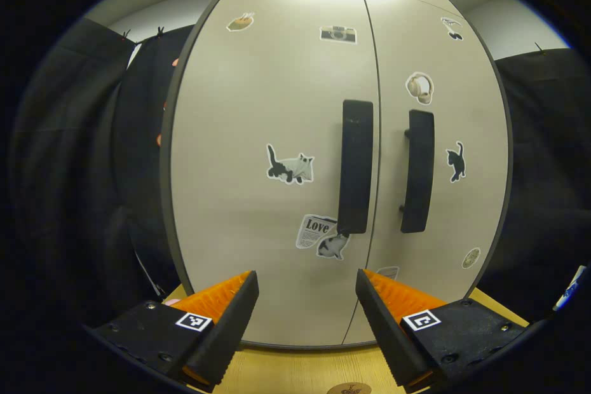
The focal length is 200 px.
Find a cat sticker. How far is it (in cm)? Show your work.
Location: (292, 170)
Edge pixels: (269, 161), (313, 174)
Apparent size = √((313 − 269)² + (174 − 161)²) = 46 px
Actual size ≈ 5.1 cm
Depth = focal length × actual size ÷ apparent size = 200 × 5.1 ÷ 46 = 22.2 cm
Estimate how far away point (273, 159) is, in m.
0.219
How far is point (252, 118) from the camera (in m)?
0.212
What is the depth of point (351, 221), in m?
0.198
